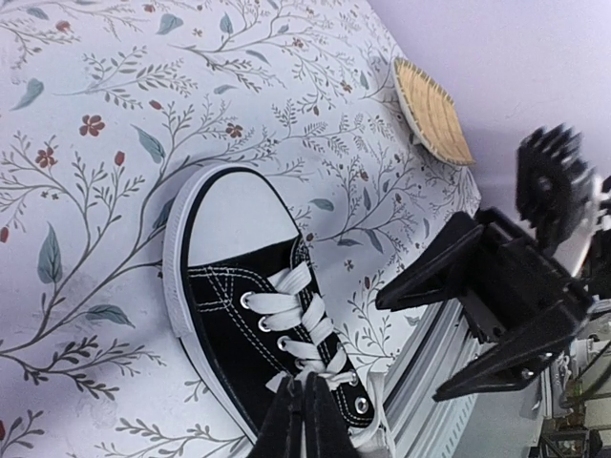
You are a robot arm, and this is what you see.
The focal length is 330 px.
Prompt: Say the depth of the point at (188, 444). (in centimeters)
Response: 14.9

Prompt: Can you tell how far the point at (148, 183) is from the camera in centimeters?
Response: 18.2

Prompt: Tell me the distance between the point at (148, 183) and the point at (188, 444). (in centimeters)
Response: 15.6

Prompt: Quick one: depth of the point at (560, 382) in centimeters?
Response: 53.9

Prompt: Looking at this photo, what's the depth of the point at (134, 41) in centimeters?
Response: 19.7

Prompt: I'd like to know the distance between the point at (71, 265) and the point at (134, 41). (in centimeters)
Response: 17.0

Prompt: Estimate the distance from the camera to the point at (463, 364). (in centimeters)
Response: 34.9

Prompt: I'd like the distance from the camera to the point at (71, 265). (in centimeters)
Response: 14.0

